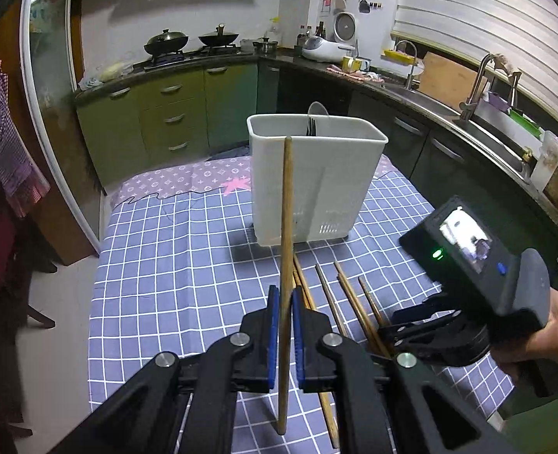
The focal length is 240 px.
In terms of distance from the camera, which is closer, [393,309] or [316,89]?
[393,309]

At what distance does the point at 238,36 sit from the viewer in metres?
1.60

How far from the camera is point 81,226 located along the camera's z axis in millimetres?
907

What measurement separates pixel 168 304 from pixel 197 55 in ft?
5.85

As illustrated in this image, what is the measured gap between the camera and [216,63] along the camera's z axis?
1275 millimetres

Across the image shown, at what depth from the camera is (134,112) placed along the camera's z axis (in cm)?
120.5

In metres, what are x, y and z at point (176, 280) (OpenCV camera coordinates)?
(-0.128, 0.066, 0.274)

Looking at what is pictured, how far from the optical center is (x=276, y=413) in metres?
0.18

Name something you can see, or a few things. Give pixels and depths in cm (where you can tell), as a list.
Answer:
- blue checked cloth (170, 259): 29.4 cm
- white utensil caddy (317, 182): 25.0 cm
- sink (493, 142)
- spoon (317, 110)
- wooden chopstick (286, 228)
- rice cooker (325, 48): 116.5 cm

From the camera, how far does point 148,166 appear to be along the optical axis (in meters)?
1.55

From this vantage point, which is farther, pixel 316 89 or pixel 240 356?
pixel 316 89

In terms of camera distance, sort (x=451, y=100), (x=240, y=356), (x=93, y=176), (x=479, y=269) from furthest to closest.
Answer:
(x=93, y=176), (x=451, y=100), (x=479, y=269), (x=240, y=356)

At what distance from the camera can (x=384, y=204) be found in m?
0.40

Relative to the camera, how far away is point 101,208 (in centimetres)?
133.0

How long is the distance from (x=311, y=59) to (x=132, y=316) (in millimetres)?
1645

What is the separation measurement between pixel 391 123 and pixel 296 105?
2.165 ft

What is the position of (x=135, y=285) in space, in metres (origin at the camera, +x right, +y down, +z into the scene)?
(-0.187, 0.074, 0.262)

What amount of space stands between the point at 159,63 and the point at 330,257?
1713 mm
